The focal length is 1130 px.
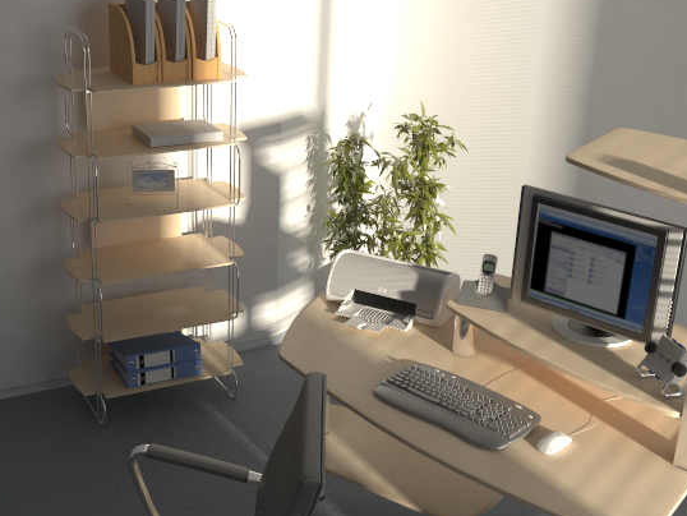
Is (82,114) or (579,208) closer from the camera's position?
(579,208)

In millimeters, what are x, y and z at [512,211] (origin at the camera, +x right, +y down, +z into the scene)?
(785, -217, 5317)

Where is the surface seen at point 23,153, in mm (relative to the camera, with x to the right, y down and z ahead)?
(-1254, -408, 4384)

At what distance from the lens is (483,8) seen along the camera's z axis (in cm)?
510

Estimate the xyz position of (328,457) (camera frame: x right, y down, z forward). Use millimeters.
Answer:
(-51, 685, 3885)

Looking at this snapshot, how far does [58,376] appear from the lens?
4804 mm

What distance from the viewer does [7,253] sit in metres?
4.50

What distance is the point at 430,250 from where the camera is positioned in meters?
5.10

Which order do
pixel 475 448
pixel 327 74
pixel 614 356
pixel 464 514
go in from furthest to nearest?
pixel 327 74 → pixel 464 514 → pixel 614 356 → pixel 475 448

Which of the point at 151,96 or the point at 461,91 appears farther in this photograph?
the point at 461,91

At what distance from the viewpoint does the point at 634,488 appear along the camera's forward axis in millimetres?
3000

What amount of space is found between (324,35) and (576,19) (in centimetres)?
108

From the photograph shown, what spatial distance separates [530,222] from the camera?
345 cm

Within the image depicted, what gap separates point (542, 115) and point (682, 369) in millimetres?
2207

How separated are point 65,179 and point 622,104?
2352 millimetres

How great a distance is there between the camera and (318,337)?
3.72m

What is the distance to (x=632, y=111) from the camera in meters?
4.85

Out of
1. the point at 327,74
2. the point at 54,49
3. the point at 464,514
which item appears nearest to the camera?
the point at 464,514

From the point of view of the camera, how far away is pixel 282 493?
2564mm

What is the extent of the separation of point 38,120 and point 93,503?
1488mm

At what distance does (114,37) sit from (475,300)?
1.70m

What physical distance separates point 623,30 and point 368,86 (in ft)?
4.07
